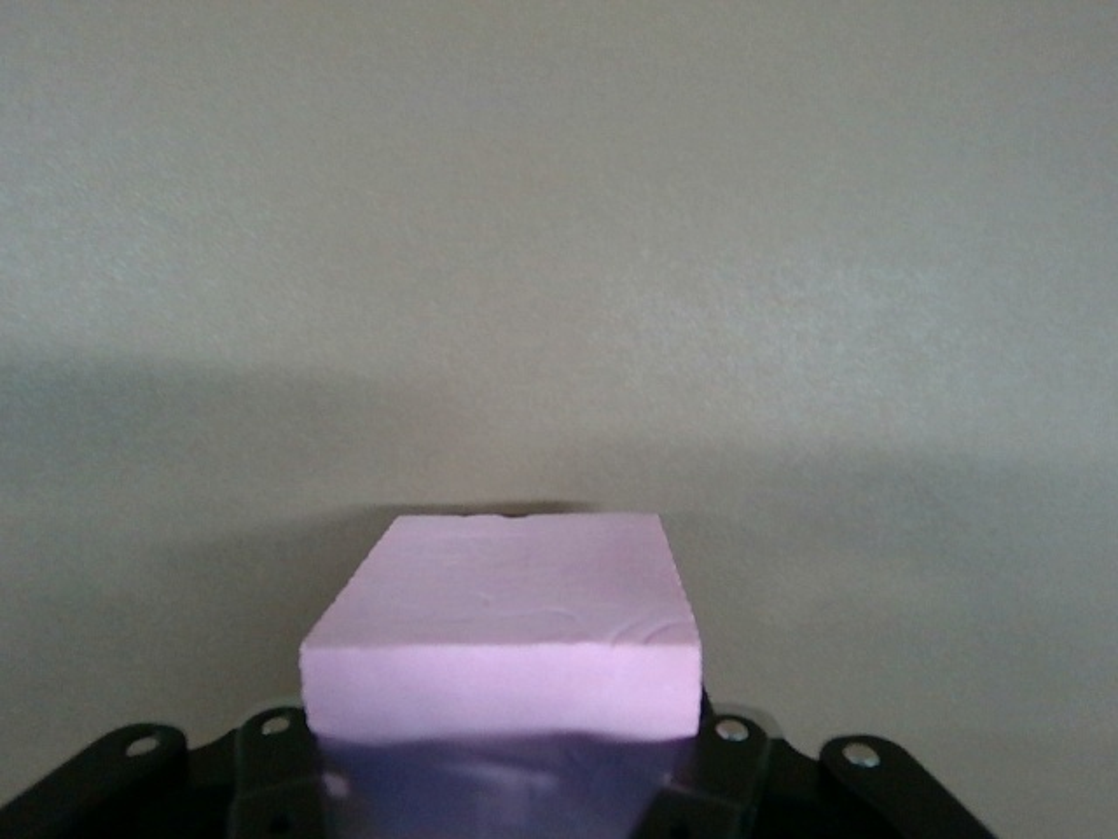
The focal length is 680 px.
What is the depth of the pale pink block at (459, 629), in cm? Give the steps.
Physical span ≈ 6.3 cm
Edges: (311, 631), (695, 626)
Apparent span = √((695 - 311)² + (631 - 626)²) = 384 px
Depth = focal length × physical span / apparent span = 680 × 6.3 / 384 = 11.2 cm
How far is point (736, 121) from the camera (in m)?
0.182
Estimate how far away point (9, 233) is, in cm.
16.4
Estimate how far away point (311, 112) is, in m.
0.170
